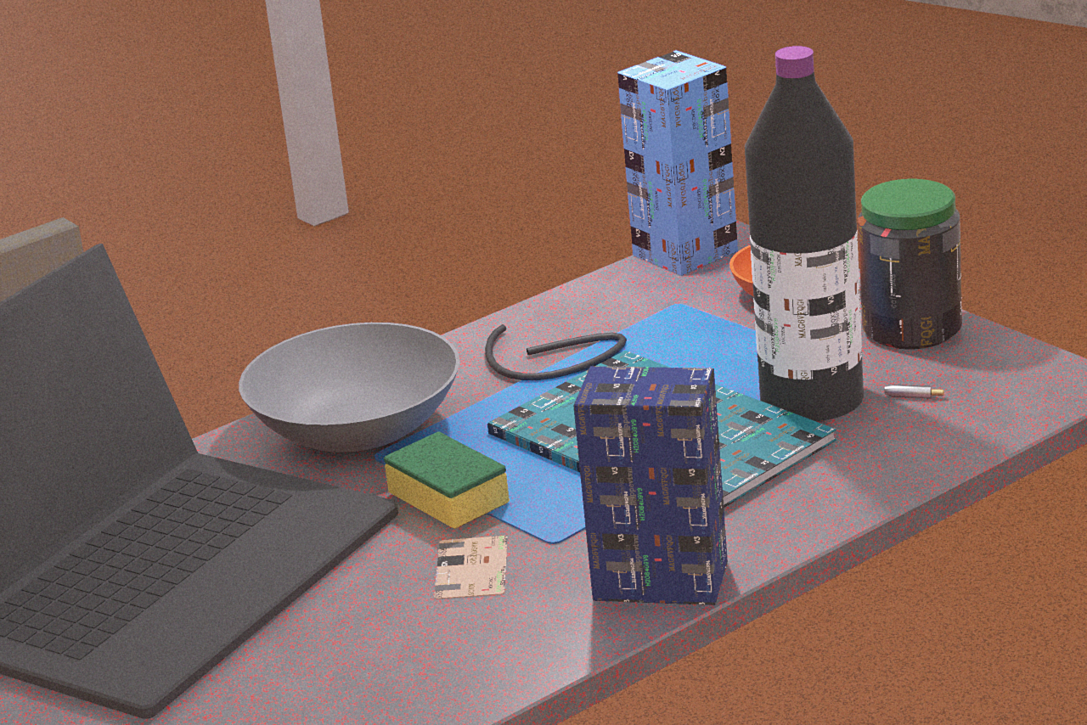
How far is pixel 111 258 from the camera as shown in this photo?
4498 mm

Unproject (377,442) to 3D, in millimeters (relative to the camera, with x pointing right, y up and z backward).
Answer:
(-139, -67, -2130)

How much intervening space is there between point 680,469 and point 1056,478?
1776 millimetres

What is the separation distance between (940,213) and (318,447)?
0.568 m

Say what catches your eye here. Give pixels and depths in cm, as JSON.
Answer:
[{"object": "jar", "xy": [909, 263], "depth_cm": 219.5}]

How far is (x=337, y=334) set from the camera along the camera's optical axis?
2258 mm

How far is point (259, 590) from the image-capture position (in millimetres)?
1955

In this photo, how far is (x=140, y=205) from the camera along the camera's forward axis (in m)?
4.704

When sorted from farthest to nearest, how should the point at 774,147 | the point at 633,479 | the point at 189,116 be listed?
the point at 189,116 → the point at 774,147 → the point at 633,479

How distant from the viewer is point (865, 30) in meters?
5.182

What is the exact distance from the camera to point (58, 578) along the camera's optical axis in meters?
1.998

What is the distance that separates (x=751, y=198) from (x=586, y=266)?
2.208 metres

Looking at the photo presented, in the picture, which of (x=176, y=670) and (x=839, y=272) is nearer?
(x=176, y=670)

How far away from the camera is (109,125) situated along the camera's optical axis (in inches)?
200.64

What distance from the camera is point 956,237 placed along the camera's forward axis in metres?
2.208

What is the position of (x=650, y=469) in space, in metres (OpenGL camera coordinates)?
(0.078, -0.078, -1.855)

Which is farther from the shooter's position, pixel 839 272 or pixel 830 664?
pixel 830 664

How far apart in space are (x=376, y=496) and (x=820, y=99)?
48.0 cm
